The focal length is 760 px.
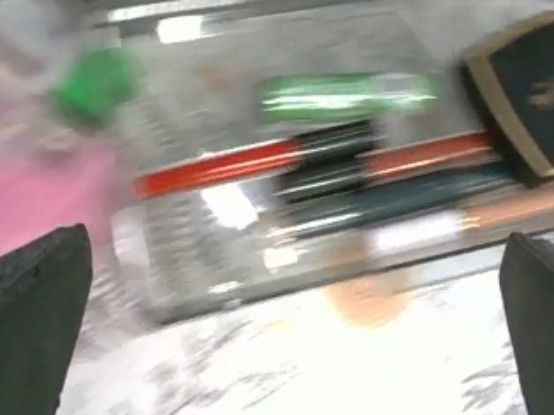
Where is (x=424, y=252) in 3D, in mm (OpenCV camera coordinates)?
(64, 19, 329)

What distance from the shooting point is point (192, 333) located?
0.351m

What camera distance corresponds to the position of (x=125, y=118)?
35.7 centimetres

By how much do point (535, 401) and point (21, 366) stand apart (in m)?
0.085

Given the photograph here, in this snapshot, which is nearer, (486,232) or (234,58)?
(486,232)

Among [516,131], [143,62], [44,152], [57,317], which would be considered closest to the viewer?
[57,317]

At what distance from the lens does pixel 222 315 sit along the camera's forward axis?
0.354m

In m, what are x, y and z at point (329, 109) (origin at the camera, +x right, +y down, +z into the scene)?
(0.021, -0.040, 0.302)

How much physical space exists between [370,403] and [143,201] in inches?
5.57

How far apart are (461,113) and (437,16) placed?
89mm

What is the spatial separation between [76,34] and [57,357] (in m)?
0.226

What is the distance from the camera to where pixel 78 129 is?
1.091 feet

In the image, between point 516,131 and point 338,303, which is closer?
point 516,131

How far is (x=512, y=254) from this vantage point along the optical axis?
14.5 centimetres

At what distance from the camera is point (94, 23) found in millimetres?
325

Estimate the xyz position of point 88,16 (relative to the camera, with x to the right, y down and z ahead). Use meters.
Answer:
(-0.080, -0.081, 0.319)

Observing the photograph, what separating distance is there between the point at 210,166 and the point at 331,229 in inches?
2.15

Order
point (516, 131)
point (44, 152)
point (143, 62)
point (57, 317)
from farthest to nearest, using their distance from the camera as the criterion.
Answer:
point (143, 62) → point (516, 131) → point (44, 152) → point (57, 317)

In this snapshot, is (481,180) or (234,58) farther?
(234,58)

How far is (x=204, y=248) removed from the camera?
355mm

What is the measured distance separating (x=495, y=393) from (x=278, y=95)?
18.4 centimetres

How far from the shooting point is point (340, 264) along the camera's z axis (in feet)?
1.077

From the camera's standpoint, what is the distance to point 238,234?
0.356 metres
